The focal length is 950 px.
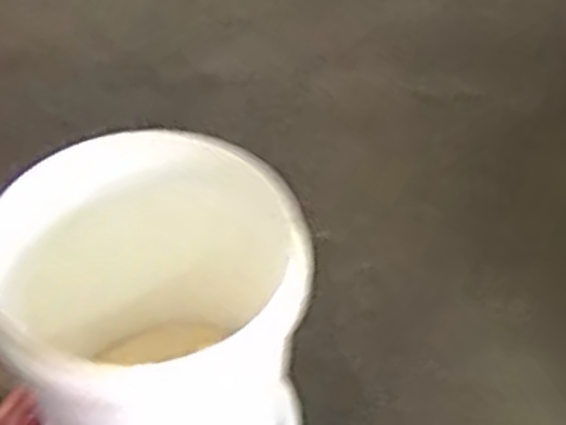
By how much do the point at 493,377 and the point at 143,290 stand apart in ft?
2.545

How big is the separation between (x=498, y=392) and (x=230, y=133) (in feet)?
3.050

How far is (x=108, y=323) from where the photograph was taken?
3.792 feet

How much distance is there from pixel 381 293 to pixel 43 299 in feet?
2.527

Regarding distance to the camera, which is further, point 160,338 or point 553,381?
point 553,381

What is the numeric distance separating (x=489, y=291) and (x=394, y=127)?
28.14 inches

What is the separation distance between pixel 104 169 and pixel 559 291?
3.524 feet

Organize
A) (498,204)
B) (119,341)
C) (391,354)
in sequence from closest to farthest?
(119,341), (391,354), (498,204)

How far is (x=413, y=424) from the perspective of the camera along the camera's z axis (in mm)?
1557

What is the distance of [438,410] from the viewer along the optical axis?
5.216 ft

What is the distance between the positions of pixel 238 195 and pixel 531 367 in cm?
82.0

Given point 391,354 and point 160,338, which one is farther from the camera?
point 391,354

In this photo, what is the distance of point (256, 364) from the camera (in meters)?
0.961

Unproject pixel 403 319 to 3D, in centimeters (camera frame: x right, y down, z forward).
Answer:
(21.9, 19.3, 170.0)

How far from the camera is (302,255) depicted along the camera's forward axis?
95.3 cm

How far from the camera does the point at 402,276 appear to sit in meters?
1.755

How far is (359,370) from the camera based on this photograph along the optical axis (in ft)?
5.207

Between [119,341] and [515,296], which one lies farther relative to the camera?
[515,296]

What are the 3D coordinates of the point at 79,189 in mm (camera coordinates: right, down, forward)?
(-214, -23, 1037)

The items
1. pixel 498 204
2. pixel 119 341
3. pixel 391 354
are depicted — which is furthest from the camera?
pixel 498 204

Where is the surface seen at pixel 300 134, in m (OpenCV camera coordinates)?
(0.044, -0.185, 2.314)

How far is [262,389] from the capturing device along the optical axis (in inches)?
39.67

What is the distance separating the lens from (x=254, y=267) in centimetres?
119.5
